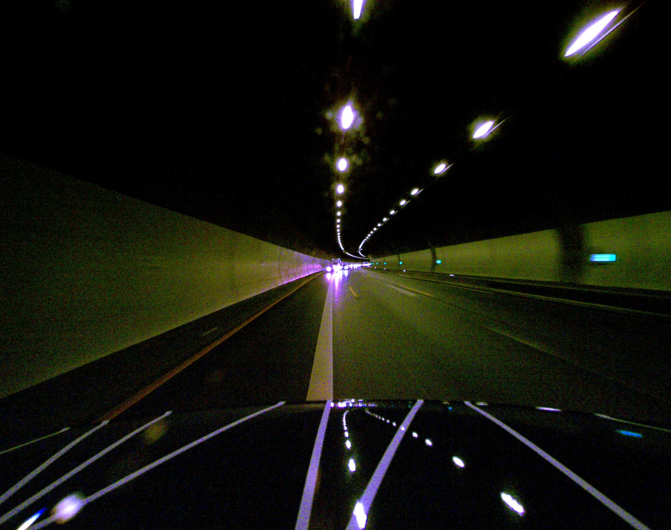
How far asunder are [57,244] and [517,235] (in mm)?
21596

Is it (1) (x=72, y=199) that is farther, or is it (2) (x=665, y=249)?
(2) (x=665, y=249)

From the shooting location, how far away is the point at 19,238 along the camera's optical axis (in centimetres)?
354

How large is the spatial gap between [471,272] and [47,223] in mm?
26477

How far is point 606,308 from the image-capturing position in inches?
284

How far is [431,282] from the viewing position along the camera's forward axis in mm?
19950

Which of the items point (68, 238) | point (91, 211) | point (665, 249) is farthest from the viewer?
point (665, 249)

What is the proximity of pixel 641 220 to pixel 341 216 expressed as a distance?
2499cm

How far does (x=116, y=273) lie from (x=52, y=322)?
4.69 feet

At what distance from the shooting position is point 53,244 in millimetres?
4007

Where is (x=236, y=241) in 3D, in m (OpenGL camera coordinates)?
(-4.21, 1.01, -11.35)

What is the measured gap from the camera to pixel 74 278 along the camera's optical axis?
14.3ft

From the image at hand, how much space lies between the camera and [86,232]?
4500mm

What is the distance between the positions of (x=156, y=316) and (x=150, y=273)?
1.04 m

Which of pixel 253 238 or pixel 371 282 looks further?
pixel 371 282

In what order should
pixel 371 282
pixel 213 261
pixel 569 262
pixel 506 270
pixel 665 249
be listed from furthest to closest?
pixel 371 282 → pixel 506 270 → pixel 569 262 → pixel 665 249 → pixel 213 261

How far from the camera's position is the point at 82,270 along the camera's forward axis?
447cm

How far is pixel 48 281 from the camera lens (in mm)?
3939

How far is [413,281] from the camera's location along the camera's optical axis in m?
24.3

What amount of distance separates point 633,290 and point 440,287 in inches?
323

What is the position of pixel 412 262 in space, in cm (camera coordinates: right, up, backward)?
(1264, 37, -4418)

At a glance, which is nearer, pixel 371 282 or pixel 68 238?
pixel 68 238

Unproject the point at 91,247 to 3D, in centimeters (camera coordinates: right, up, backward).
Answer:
(-428, 31, -462)
